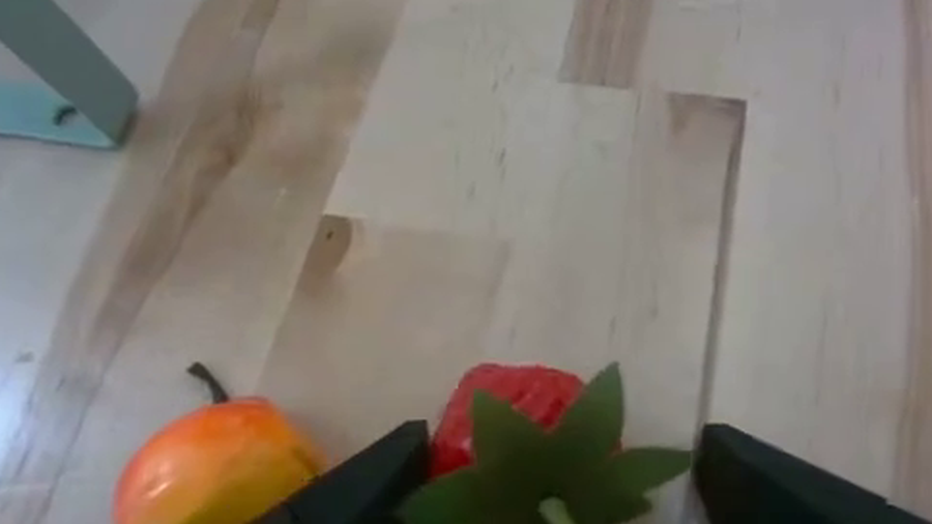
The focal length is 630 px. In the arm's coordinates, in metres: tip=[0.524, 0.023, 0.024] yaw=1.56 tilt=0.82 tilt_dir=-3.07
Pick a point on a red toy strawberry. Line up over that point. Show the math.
Red toy strawberry: pixel (501, 416)
Spot straight below the gripper: (568, 449)
Offset right in the image ≈ -0.009 m
Offset up in the image ≈ -0.003 m
Image right, in the arm's axes = (cos(yaw), sin(yaw)) = (cos(1.56), sin(1.56)) = (0.011, 1.000)
Image up, in the arm's axes = (-sin(yaw), cos(yaw)) = (-1.000, 0.011)
Move = offset right * image right + offset up * image up = -0.009 * (0.011, 1.000) + (-0.003) * (-1.000, 0.011) = (0.003, -0.009) m
New position = tip + move = (0.524, 0.023) + (0.003, -0.009) = (0.527, 0.014) m
Length of the move = sqrt(0.003^2 + (-0.009)^2) = 0.009 m
Already lined up (within 0.02 m)? 0.009 < 0.02, so yes
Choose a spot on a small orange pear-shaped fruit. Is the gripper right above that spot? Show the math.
Small orange pear-shaped fruit: pixel (211, 480)
Spot straight below the gripper: (568, 449)
Offset right in the image ≈ -0.053 m
Offset up in the image ≈ -0.010 m
Image right, in the arm's axes = (cos(yaw), sin(yaw)) = (cos(1.56), sin(1.56)) = (0.011, 1.000)
Image up, in the arm's axes = (-sin(yaw), cos(yaw)) = (-1.000, 0.011)
Move = offset right * image right + offset up * image up = -0.053 * (0.011, 1.000) + (-0.010) * (-1.000, 0.011) = (0.009, -0.053) m
New position = tip + move = (0.524, 0.023) + (0.009, -0.053) = (0.533, -0.030) m
Length of the move = sqrt(0.009^2 + (-0.053)^2) = 0.054 m
Lined up (within 0.02 m)? 0.054 >= 0.02, so no
